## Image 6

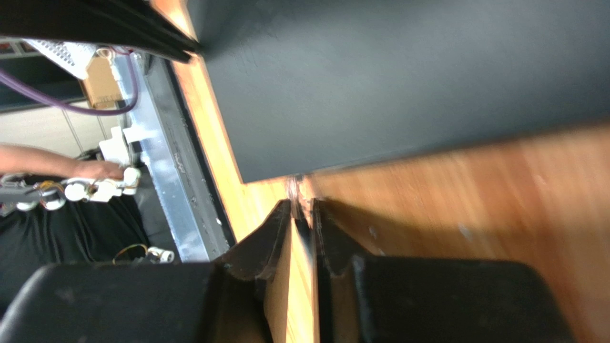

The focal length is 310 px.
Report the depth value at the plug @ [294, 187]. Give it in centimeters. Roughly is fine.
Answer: 15
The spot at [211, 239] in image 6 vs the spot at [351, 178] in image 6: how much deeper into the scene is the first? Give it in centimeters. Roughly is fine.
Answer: 26
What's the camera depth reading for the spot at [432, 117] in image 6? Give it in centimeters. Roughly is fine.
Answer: 6
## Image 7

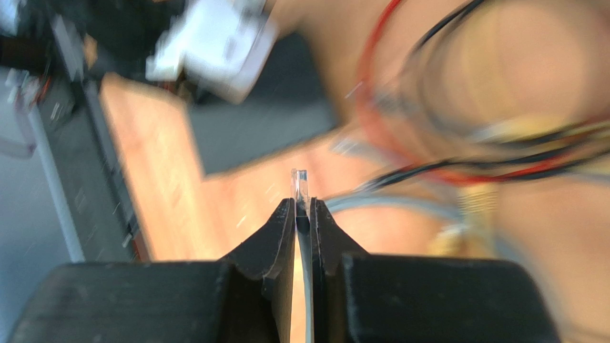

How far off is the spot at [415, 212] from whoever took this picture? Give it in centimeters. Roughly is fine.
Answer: 27
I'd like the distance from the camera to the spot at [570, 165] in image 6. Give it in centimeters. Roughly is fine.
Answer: 6
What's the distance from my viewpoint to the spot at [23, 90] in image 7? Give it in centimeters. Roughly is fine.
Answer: 50
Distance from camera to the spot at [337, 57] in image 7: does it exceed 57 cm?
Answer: no
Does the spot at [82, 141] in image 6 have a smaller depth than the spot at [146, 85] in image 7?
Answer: no
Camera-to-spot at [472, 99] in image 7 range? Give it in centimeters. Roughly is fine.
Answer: 25
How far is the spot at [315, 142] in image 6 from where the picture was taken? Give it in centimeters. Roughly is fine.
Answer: 9
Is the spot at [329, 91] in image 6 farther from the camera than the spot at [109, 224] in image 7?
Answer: no
